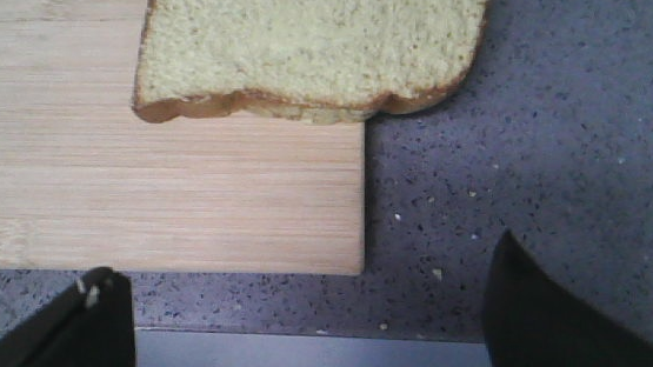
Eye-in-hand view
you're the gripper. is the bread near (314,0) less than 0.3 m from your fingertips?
Yes

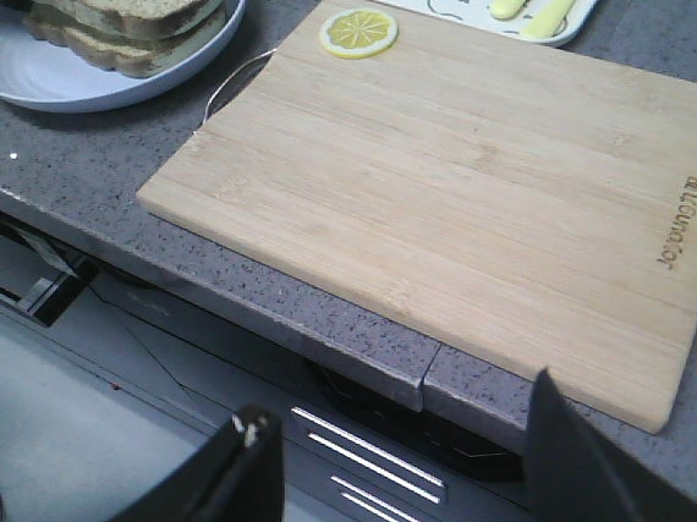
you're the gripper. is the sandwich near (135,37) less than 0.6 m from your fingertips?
Yes

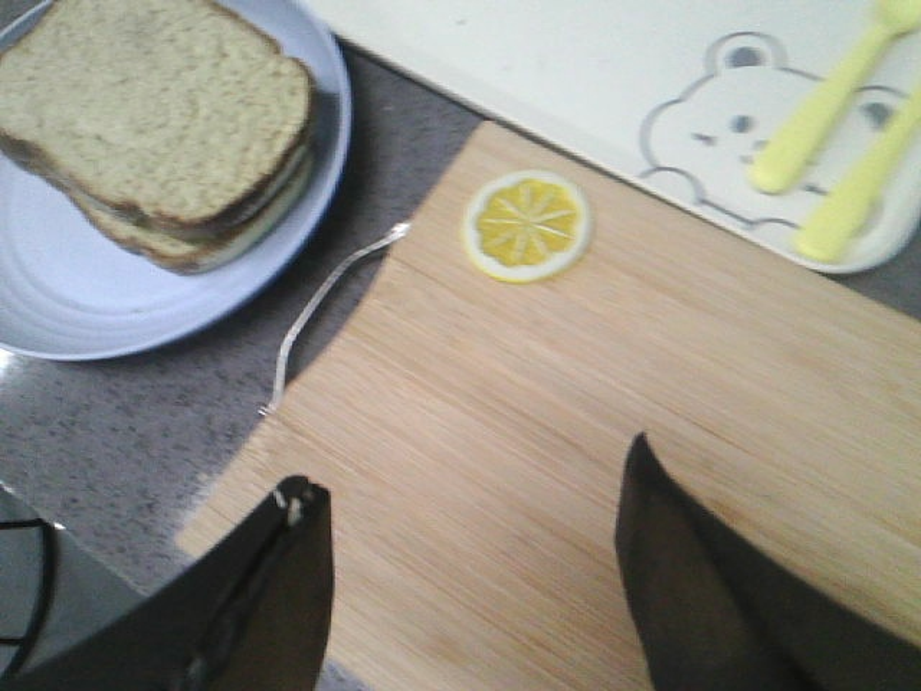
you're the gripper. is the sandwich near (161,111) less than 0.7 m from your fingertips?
Yes

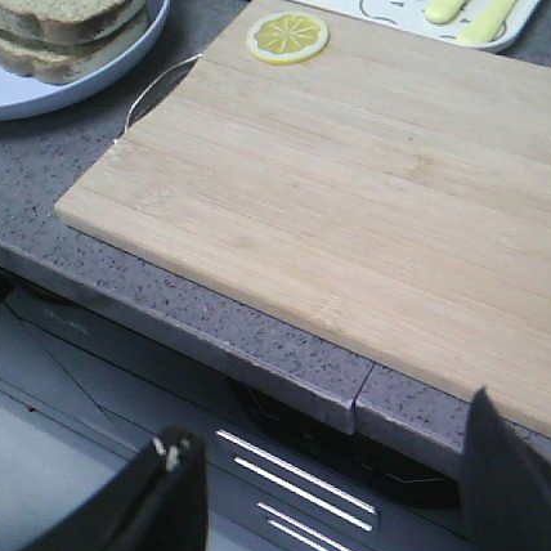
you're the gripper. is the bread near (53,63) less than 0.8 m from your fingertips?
Yes

